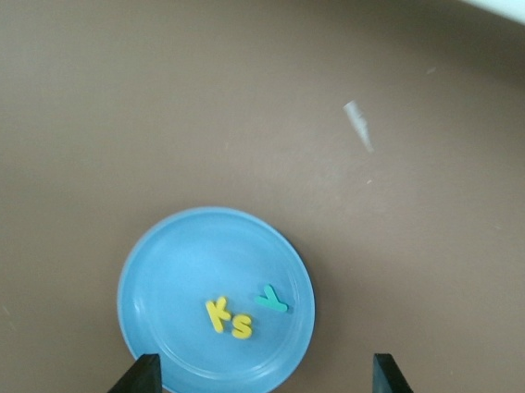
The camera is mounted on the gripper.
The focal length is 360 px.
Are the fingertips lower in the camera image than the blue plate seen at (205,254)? yes
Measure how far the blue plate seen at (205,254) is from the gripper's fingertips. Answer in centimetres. 21.9cm
